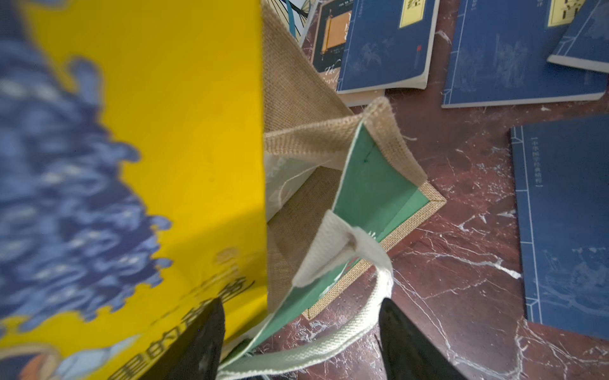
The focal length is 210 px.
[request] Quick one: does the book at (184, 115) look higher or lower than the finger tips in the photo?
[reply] Higher
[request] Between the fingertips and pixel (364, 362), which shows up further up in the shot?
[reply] The fingertips
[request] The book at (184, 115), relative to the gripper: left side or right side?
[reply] Left
